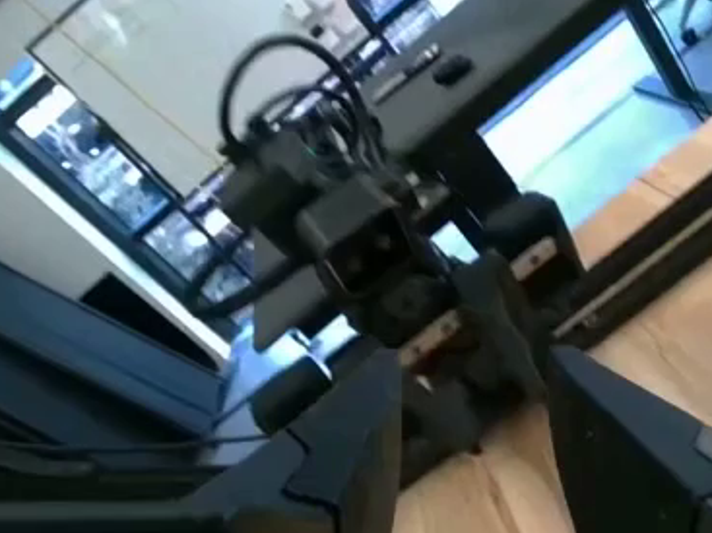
**What distance separates the point at (x=619, y=136) from the camera?
Options: 2.53 m | 5.29 m | 1.20 m | 11.09 m**
2.53 m

**the camera and the point at (x=61, y=28) less than 1 m apart?
Options: No | Yes**
No

**What depth does the camera see the point at (x=520, y=123) at?
Options: 1.48 m | 3.27 m**
3.27 m

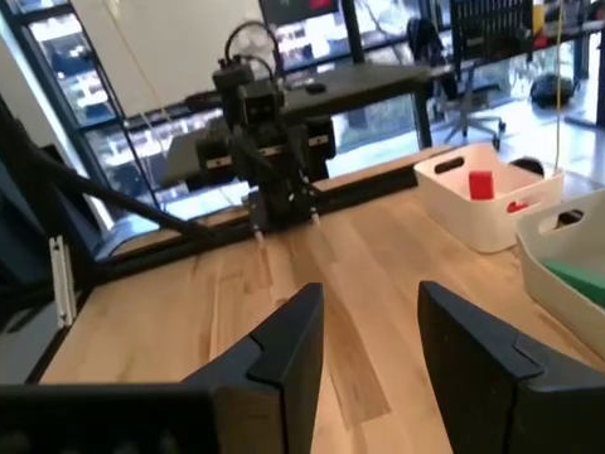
**What distance separates the point at (x=102, y=40) from the camera?
Options: 2.90 m | 0.55 m | 1.67 m | 0.96 m**
2.90 m

**the camera and the point at (x=252, y=373) less than 0.1 m apart?
Options: No | Yes**
Yes

**What depth does the camera see the point at (x=211, y=310) at?
Options: 1.18 m | 2.38 m | 0.59 m**
0.59 m

